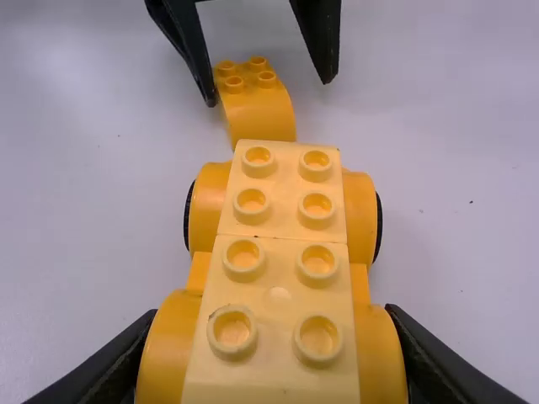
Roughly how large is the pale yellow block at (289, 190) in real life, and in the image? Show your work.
Physical span ≈ 3.0 cm
Edges: (227, 186), (343, 194)
Span in the image = √((343 − 227)² + (194 − 186)²) = 116 px
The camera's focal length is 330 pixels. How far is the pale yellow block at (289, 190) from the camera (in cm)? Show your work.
Distance = focal length × physical span / span in the image = 330 × 3.0 / 116 = 8.5 cm
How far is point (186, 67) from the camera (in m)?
0.205
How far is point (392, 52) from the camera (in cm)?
21.3
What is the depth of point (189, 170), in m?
0.147
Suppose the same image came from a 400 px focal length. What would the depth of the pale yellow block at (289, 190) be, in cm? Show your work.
Distance = focal length × physical span / span in the image = 400 × 3.0 / 116 = 10.3 cm
